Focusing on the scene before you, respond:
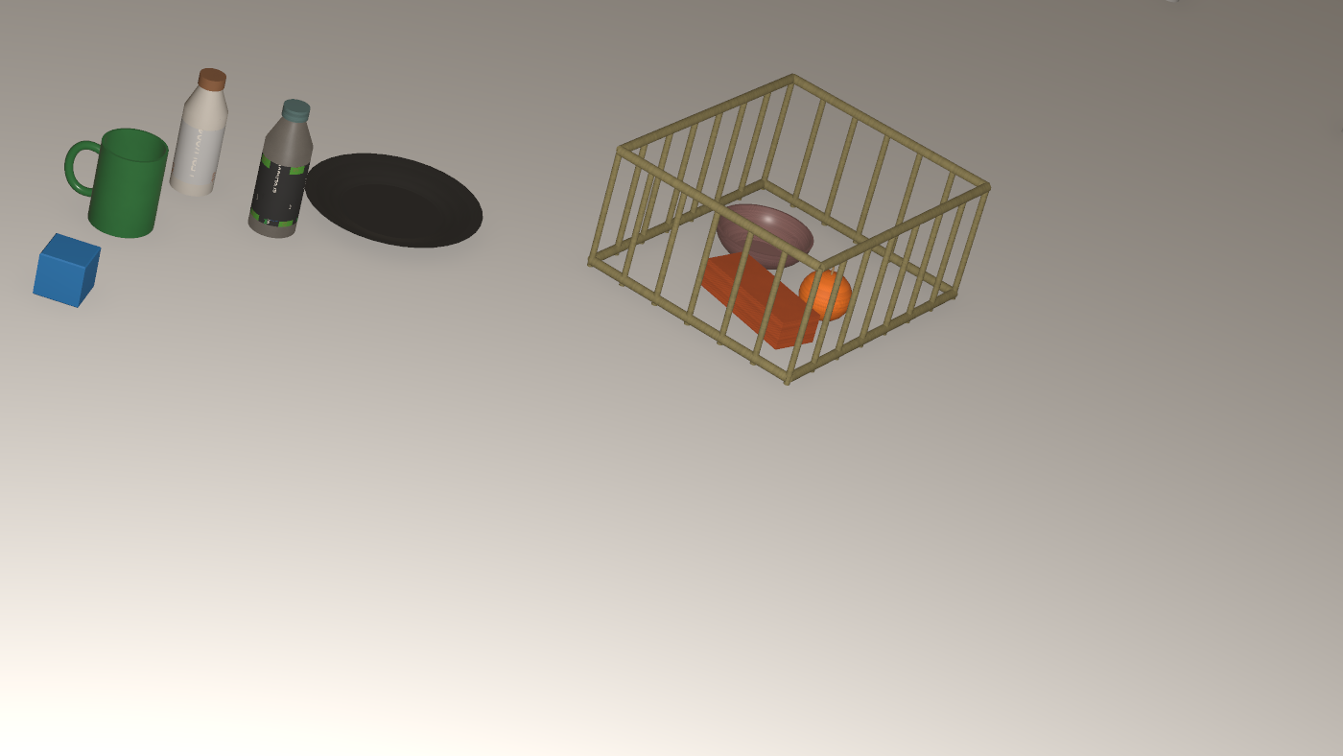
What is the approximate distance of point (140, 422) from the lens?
419.5 centimetres

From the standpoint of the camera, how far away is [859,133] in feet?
16.819

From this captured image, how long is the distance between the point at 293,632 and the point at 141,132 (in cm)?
79.0

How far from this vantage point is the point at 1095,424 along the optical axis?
465.0 cm

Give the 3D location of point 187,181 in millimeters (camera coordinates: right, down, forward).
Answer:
(-543, -220, 4599)

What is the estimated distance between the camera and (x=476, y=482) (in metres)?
4.248

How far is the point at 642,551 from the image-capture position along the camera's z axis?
4.211 metres

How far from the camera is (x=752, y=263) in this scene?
470.4cm

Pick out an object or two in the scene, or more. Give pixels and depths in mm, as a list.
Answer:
- bowl (770, 223): 4829 mm
- plate (393, 200): 4698 mm

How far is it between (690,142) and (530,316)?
1.052 ft

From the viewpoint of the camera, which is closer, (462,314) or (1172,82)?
(462,314)

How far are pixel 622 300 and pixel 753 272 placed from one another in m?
0.161

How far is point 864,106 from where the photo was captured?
5.196 metres

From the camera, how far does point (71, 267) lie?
4329 millimetres

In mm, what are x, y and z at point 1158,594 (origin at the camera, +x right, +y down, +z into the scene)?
(519, 231, 4374)

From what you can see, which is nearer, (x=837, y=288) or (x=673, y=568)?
(x=673, y=568)

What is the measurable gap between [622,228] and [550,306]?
16.6cm

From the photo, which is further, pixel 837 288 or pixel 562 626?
pixel 837 288
